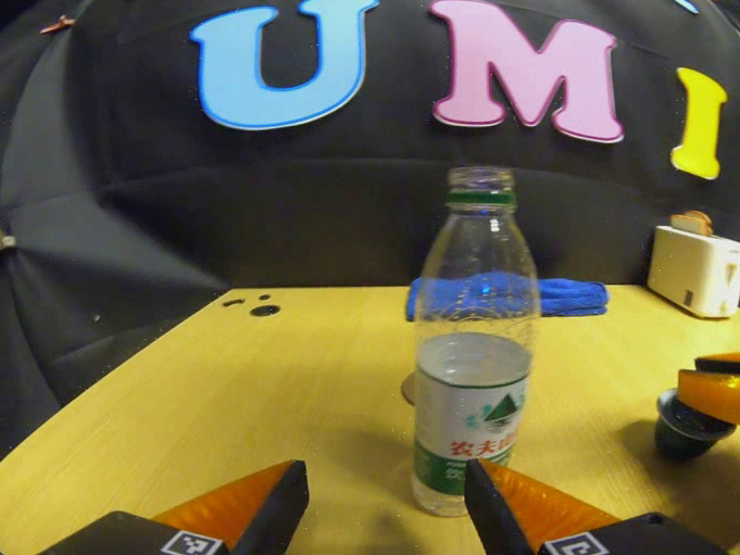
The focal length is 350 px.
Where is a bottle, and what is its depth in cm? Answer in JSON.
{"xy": [478, 288], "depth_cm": 13.6}
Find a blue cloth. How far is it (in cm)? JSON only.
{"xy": [569, 299], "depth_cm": 49.4}
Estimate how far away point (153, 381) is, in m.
0.34
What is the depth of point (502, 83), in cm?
42.4
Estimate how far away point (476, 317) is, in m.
0.14
